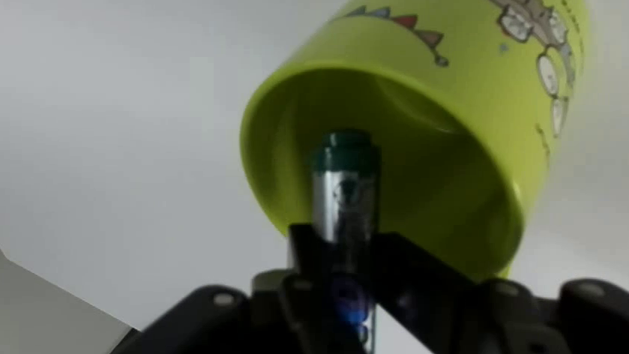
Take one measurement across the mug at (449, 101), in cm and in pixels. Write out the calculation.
Actual span ≈ 7.5 cm
Edges: (298, 51), (558, 138)
Apparent span = √((558 − 298)² + (138 − 51)²) = 274 px
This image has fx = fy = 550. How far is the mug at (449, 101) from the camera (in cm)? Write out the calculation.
Distance from the camera = focal length × actual span ÷ apparent span = 550 × 7.5 ÷ 274 = 15.1 cm
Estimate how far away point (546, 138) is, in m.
0.145
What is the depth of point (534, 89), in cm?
14.4
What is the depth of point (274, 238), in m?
0.378
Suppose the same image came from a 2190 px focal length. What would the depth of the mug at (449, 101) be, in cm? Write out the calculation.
Distance from the camera = focal length × actual span ÷ apparent span = 2190 × 7.5 ÷ 274 = 59.9 cm
